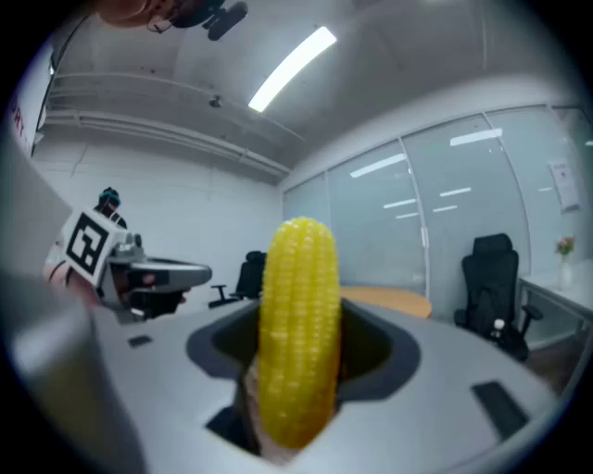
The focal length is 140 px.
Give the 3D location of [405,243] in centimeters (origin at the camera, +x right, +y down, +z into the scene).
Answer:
(104.3, 8.7, 118.1)

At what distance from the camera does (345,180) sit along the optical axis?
68.96 inches

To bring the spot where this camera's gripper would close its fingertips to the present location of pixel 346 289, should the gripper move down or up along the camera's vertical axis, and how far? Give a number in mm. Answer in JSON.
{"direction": "down", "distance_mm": 546}

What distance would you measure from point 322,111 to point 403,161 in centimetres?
180.5

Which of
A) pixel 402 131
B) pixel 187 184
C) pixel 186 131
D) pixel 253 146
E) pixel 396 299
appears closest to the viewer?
pixel 396 299

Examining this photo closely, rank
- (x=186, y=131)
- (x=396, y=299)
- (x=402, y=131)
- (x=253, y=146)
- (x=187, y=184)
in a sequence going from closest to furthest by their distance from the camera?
(x=396, y=299)
(x=402, y=131)
(x=186, y=131)
(x=187, y=184)
(x=253, y=146)

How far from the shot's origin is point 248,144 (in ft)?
8.32

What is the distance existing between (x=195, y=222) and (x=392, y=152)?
283.9 centimetres

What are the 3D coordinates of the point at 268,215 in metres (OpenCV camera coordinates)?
(-0.618, -0.378, 2.723)

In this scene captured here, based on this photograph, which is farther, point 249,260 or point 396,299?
point 249,260

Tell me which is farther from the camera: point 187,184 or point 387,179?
point 187,184

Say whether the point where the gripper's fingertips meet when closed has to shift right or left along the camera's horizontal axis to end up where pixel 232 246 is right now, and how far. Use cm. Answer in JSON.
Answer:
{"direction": "left", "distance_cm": 111.5}

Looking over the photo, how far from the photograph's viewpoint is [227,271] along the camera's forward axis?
6.813 feet

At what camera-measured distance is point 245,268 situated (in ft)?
6.92

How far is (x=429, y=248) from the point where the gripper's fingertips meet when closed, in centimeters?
149.4

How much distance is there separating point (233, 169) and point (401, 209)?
2.77m

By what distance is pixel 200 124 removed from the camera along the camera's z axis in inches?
74.47

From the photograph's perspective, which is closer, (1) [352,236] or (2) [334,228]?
(1) [352,236]

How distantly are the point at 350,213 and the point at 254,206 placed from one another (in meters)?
1.76

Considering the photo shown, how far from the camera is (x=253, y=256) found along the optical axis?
2.05m

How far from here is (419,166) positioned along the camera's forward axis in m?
1.07

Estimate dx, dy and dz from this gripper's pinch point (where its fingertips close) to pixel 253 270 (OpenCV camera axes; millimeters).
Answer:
(-716, 525, 1994)

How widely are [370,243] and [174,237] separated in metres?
2.62

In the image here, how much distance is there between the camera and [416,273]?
42.15 inches

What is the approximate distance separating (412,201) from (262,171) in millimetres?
2743

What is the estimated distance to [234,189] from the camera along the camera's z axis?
7.760 feet

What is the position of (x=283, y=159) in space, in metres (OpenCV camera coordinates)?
(-0.368, -1.691, 2.931)
